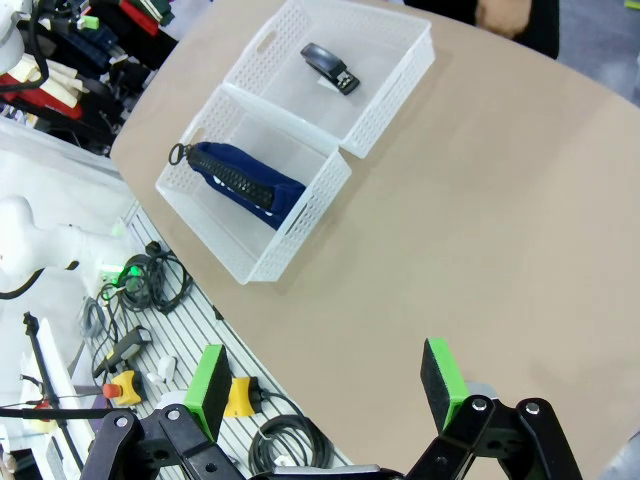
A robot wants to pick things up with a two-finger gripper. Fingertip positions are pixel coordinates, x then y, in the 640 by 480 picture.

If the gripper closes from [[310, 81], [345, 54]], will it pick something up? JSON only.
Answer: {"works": true}

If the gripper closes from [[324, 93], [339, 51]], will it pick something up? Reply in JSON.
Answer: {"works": true}

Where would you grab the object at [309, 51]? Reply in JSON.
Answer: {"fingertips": [[312, 86], [346, 52]]}

